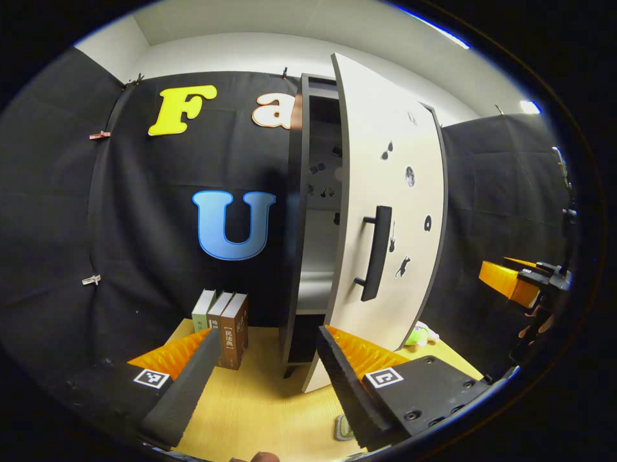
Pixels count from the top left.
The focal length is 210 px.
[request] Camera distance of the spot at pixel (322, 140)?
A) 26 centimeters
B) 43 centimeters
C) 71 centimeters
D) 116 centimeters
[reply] C)
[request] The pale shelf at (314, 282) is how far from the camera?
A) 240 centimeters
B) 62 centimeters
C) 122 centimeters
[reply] B)
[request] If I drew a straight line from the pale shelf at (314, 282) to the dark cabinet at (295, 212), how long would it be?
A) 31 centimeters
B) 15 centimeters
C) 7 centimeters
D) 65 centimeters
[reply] A)
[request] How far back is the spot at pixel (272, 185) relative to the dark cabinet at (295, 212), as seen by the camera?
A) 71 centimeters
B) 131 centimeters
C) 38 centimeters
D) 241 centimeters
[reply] C)
